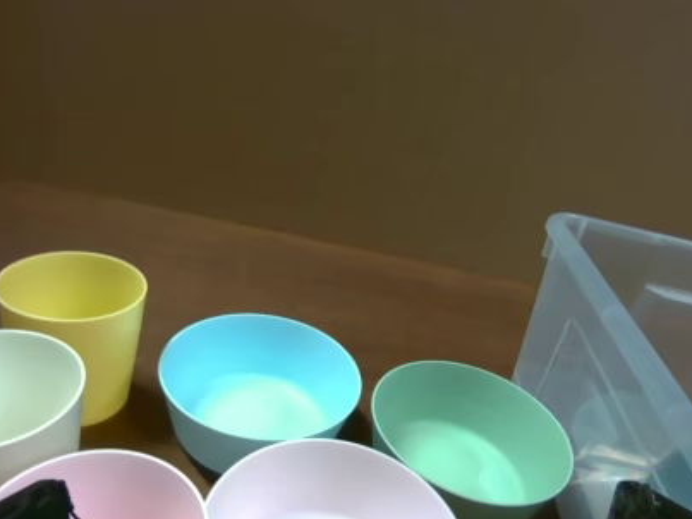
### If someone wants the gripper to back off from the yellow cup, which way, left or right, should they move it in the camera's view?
right

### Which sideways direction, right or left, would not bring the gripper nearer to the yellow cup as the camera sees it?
right

